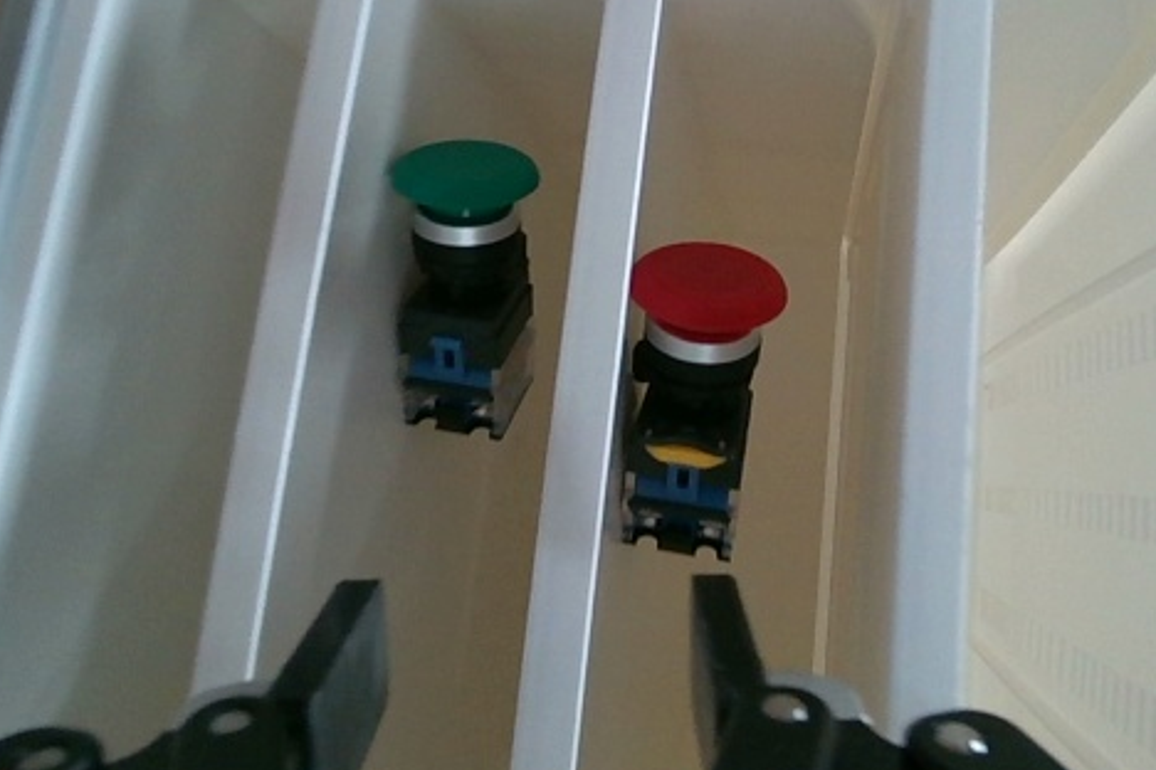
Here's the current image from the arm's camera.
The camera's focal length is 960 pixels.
In the camera view, does sliding the red-capped button near (710, 292) away from the green button near (470, 181) mean moving it right or left?
Answer:
right
Is the green button near (470, 181)'s center x pixel coordinate less than the red-capped button near (710, 292)'s?
Answer:
yes
